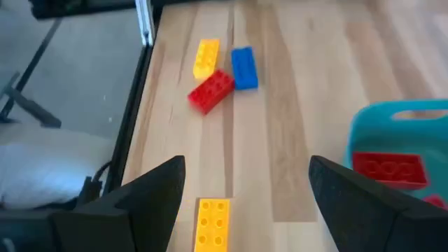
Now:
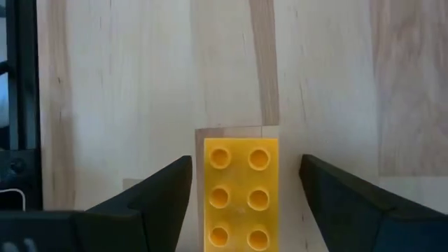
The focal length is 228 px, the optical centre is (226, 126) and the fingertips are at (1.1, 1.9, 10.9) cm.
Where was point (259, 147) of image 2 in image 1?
[221, 202]
